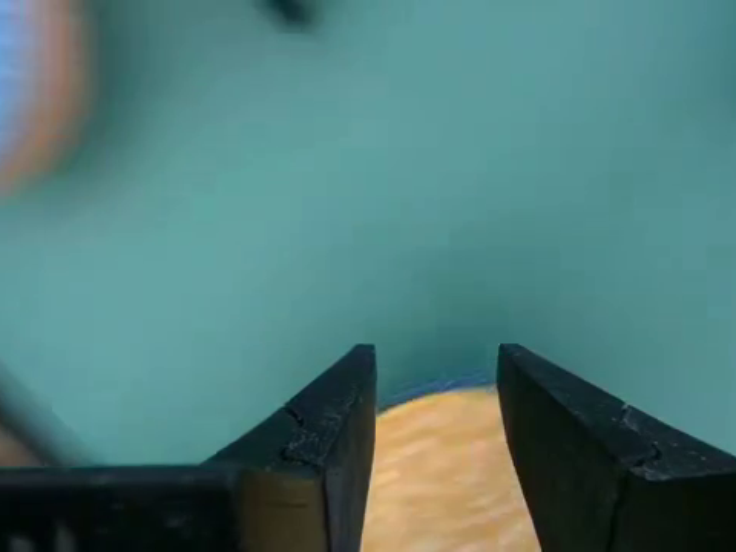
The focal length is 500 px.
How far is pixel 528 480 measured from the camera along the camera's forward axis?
87 mm

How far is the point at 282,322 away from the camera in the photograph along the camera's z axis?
8.73 inches

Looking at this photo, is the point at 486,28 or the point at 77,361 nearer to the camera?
the point at 486,28

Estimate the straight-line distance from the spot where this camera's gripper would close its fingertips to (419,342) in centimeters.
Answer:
10.7

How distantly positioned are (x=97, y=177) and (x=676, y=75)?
0.24m

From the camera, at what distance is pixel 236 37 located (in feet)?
0.67

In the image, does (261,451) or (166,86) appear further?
(166,86)

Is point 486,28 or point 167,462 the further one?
point 167,462

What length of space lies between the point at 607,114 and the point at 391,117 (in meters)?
0.09

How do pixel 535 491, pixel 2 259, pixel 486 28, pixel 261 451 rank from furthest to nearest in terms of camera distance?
pixel 2 259, pixel 486 28, pixel 535 491, pixel 261 451

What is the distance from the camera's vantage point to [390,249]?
21.1 centimetres

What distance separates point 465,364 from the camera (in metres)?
0.21

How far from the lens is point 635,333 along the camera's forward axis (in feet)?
0.66

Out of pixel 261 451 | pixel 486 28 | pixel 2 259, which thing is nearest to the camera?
pixel 261 451

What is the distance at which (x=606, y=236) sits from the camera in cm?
19.8

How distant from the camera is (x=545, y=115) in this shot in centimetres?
19.4

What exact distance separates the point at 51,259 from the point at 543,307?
0.723 ft

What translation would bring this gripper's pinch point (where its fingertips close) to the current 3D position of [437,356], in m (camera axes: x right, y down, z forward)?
(0.015, 0.015, 0.106)

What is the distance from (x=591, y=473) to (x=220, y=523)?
5.1cm

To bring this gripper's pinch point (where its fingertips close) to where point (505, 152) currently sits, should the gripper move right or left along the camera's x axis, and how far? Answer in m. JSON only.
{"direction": "right", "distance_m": 0.040}

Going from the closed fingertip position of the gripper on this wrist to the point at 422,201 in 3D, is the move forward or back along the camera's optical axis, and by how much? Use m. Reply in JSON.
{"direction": "forward", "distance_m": 0.097}

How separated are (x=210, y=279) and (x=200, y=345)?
1.23 inches

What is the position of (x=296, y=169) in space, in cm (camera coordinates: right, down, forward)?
(-3.0, -4.5, 21.1)

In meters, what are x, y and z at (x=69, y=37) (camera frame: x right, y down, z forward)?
(-0.123, -0.098, 0.210)

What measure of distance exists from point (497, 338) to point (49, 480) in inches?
7.55

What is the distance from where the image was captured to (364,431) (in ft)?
0.28

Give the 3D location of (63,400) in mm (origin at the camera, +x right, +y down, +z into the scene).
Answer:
(-145, 60, 242)
